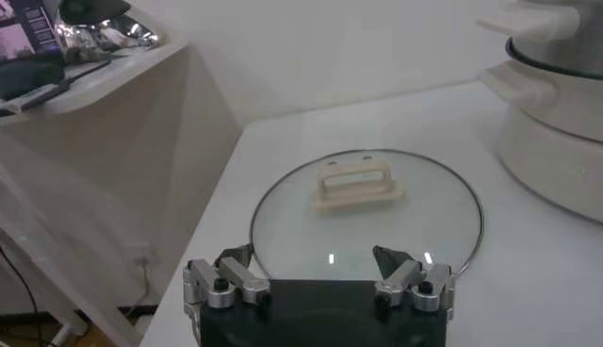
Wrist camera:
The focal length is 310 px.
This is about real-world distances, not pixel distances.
### how far apart pixel column 523, row 19 and pixel column 418, row 53
Roughly is fine.
37 cm

### how far apart pixel column 250, row 50 and pixel column 274, row 186
Roughly is fine.
32 cm

### how far apart pixel column 529, row 116 and pixel column 198, row 229
Roughly is fine.
43 cm

### I need to know: is pixel column 250, row 50 nearer the camera than pixel column 523, row 19 is? (Y/N)
N

### What distance is pixel column 352, row 221 from the camera at? Roughly is fine.
38 cm

### is pixel column 274, row 186 nearer to camera compared to pixel column 529, row 116
(Y/N)
N

### In terms of depth, which comes first from the camera: pixel column 198, row 229 or pixel column 418, row 53?
Pixel column 198, row 229

